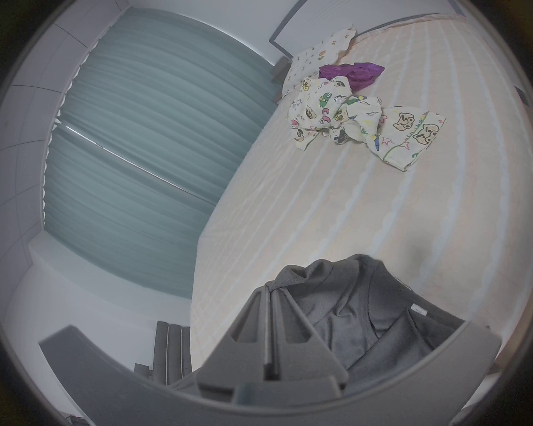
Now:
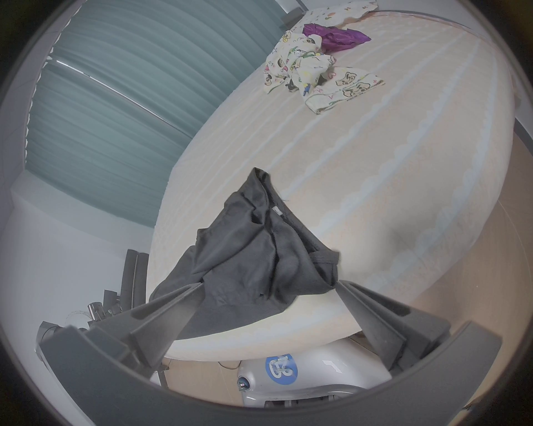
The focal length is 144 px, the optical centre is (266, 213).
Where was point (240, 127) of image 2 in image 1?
[286, 194]
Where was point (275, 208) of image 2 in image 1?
[414, 307]
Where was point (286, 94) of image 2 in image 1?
[335, 148]
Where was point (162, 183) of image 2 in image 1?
[188, 251]
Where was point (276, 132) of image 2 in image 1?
[357, 199]
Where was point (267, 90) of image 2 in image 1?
[302, 146]
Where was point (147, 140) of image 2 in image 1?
[169, 210]
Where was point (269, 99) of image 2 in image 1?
[311, 156]
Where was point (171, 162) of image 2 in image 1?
[195, 230]
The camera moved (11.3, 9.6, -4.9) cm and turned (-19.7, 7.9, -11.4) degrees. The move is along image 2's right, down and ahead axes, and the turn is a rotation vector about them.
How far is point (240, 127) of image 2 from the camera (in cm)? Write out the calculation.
Same point in image 1: (286, 194)
Lens distortion: too large to triangulate
Depth by eye ≈ 42.0 cm
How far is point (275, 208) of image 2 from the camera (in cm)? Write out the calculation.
Same point in image 1: (414, 307)
Lens distortion: too large to triangulate
Depth by eye ≈ 19.4 cm
